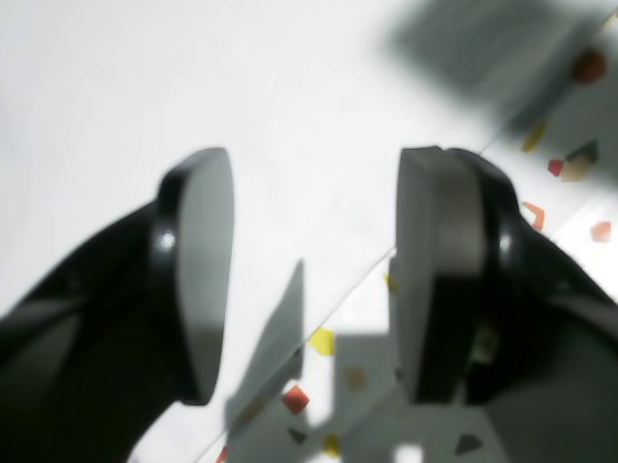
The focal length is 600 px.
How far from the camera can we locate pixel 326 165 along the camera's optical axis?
0.247 meters

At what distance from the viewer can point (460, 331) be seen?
0.086 metres

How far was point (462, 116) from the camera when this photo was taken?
0.228m

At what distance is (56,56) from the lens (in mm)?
317

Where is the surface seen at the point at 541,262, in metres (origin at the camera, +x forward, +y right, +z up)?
(0.084, 0.033, -0.004)

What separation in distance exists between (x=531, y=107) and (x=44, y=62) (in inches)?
9.70

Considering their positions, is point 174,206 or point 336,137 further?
point 336,137

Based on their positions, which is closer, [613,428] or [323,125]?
[613,428]

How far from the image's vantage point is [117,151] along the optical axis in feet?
0.955

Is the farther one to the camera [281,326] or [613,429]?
[281,326]

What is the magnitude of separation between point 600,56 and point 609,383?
0.181 metres

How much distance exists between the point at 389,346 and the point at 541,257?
0.145 metres

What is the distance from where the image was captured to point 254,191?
0.257m

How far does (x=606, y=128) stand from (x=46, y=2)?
0.940 feet

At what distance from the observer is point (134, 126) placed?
0.291 meters

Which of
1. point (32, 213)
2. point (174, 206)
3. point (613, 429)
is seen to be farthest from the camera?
point (32, 213)

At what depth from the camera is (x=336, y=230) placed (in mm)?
240

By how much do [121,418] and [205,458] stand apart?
175 mm

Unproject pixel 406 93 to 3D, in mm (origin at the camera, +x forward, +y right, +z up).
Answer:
(238, 39, 55)

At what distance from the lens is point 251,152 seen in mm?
261

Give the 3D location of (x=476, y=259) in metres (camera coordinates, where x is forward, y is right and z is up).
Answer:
(0.083, 0.023, -0.004)

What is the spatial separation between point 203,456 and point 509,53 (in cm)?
20.0

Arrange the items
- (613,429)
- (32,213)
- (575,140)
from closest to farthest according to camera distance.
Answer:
(613,429) < (575,140) < (32,213)
